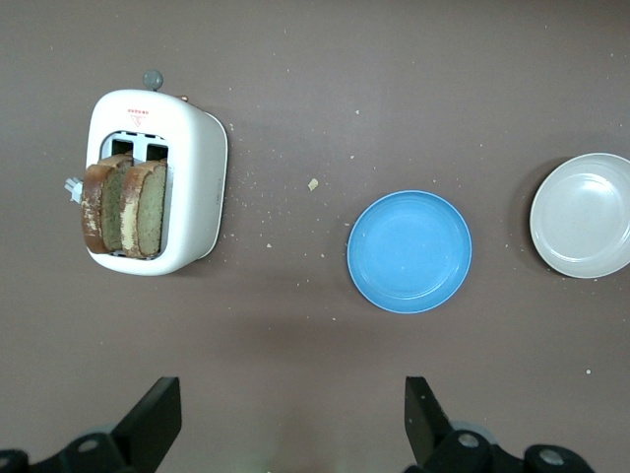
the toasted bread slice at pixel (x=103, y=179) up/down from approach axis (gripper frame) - up by 105 mm
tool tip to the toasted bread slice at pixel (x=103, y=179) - 335 mm
